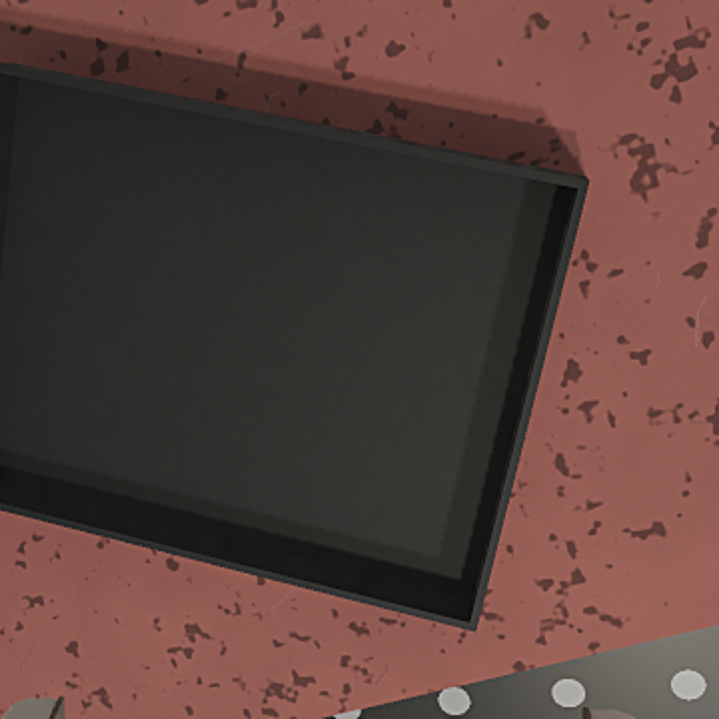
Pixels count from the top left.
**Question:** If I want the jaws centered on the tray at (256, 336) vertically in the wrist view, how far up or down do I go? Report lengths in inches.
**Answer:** Go 0.2 inches up.

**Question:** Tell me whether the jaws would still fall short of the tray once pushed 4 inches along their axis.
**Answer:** yes

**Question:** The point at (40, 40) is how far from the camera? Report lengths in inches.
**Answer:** Maybe 13.3 inches.

